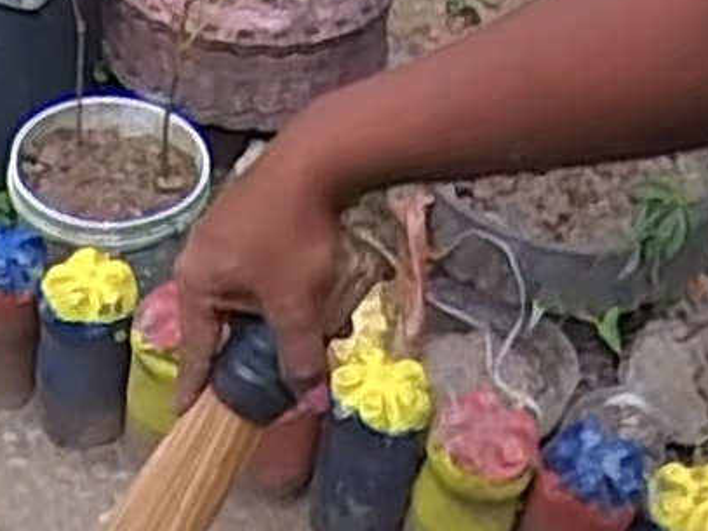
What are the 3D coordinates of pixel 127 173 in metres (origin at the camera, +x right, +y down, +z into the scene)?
(-0.225, -0.091, 1.275)

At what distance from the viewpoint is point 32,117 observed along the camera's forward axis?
1.275 meters

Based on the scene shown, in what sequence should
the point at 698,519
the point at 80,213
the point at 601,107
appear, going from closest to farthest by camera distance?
the point at 601,107 < the point at 698,519 < the point at 80,213

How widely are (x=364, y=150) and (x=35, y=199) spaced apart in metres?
0.797

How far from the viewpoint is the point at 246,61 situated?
136.2 cm

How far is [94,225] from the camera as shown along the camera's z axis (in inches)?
48.16

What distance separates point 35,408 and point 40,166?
0.795ft

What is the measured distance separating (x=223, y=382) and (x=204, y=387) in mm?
11

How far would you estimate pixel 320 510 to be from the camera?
1.237 metres

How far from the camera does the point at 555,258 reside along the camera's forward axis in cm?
124.4

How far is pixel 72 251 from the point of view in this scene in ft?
3.884

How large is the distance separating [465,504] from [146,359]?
0.304 metres

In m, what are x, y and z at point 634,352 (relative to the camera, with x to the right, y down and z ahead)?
(0.275, 0.084, 1.328)

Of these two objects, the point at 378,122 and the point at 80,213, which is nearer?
the point at 378,122

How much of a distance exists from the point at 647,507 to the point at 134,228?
51.8cm

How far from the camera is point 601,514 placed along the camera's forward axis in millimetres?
1095

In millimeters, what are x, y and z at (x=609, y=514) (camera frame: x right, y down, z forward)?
(205, 200, 1098)

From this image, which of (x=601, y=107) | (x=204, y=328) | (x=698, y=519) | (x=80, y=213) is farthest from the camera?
(x=80, y=213)

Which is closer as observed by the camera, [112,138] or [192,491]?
[192,491]

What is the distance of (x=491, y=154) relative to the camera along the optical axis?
1.635 feet

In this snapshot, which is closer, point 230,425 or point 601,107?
point 601,107

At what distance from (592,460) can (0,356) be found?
1.807 feet

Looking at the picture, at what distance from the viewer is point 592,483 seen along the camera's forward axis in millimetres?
1099
